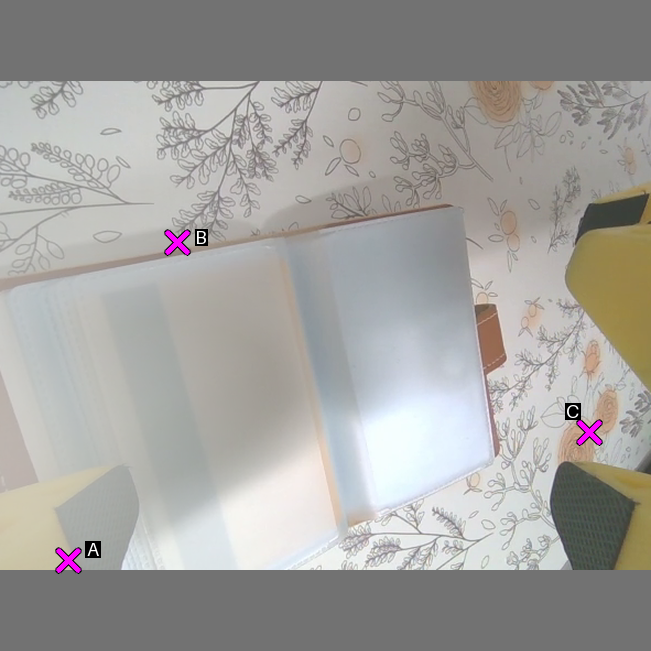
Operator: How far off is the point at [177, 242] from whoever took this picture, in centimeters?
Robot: 12.2
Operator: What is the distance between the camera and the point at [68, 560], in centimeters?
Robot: 7.4
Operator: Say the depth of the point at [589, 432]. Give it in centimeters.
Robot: 24.7
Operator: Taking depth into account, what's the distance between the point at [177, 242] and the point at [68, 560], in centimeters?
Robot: 8.0
